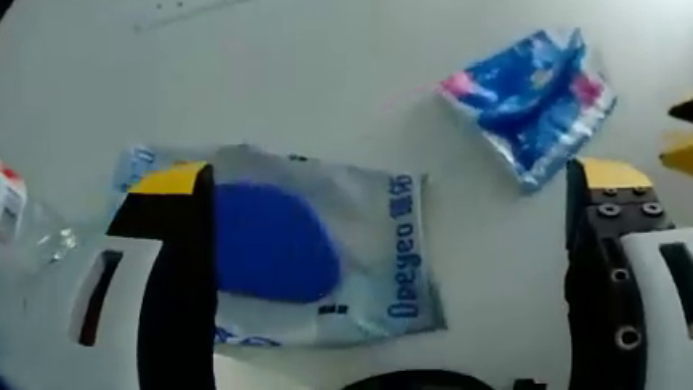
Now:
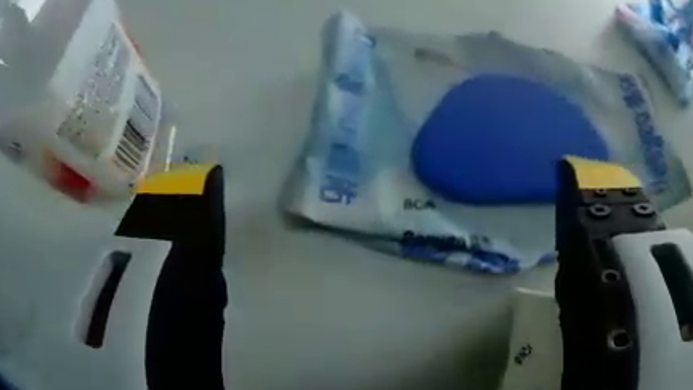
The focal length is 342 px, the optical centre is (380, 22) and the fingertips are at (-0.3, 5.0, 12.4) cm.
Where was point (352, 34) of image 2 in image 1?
[130, 154]
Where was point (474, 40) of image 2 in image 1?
[229, 151]
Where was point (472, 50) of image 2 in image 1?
[229, 160]
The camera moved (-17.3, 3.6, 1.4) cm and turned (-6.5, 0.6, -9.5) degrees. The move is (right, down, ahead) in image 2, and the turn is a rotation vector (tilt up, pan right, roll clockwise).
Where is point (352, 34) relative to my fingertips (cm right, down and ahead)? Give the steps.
In image 1: (130, 154)
Lens distortion: too large to triangulate
Estimated depth ≈ 17.3 cm
Right of the camera = (x - centre x) * depth / focal length = (352 - 380) * 17.3 / 342 = -1.4 cm
Down from the camera = (y - centre y) * depth / focal length = (34 - 22) * 17.3 / 342 = 0.6 cm
Offset = (right, down, depth) - fingertips = (-1.4, 0.6, 17.3) - (-0.3, 5.0, 12.4) = (-1.1, -4.4, 4.9) cm
If I closed now, would that point be between the fingertips? no
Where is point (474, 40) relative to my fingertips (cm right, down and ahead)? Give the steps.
In image 1: (229, 151)
Lens distortion: too large to triangulate
Estimated depth ≈ 19.9 cm
Right of the camera = (x - centre x) * depth / focal length = (474 - 380) * 19.9 / 342 = 5.5 cm
Down from the camera = (y - centre y) * depth / focal length = (40 - 22) * 19.9 / 342 = 1.0 cm
Offset = (right, down, depth) - fingertips = (5.5, 1.0, 19.9) - (-0.3, 5.0, 12.4) = (5.8, -4.0, 7.5) cm
If I closed now, would that point be between the fingertips? no
